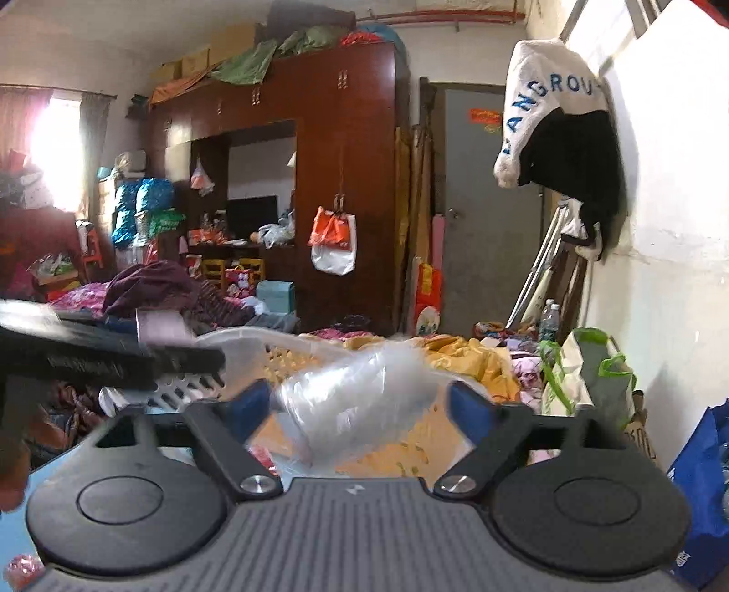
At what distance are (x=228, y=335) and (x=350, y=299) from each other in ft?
6.98

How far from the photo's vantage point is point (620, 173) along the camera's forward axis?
0.85 meters

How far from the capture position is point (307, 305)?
101.87 inches

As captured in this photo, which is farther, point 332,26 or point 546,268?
point 332,26

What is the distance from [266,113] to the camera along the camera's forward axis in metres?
2.35

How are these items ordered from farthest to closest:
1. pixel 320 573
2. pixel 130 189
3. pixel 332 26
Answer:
pixel 130 189 > pixel 332 26 > pixel 320 573

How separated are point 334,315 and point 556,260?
160.7cm

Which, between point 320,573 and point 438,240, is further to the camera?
point 438,240

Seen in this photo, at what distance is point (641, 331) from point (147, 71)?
191.70 inches

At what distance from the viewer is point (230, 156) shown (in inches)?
120.29

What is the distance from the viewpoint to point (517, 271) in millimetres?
2351

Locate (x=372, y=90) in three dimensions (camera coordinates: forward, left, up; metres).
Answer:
(2.067, -0.080, 1.511)

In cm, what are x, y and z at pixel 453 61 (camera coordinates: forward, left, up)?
(224.8, -77.3, 204.1)

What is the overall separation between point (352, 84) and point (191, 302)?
1885 millimetres

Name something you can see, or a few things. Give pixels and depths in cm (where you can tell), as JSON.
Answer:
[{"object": "blue bag", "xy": [701, 473]}, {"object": "blue table", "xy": [13, 514]}, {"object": "green-trimmed bag", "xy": [592, 377], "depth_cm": 55.3}, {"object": "clear plastic-wrapped roll", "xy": [355, 395]}, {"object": "basket", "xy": [254, 339], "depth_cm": 34.3}]

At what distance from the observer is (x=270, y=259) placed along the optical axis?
8.579 ft

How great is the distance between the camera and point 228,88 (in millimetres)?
2391

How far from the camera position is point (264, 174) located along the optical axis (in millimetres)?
2971
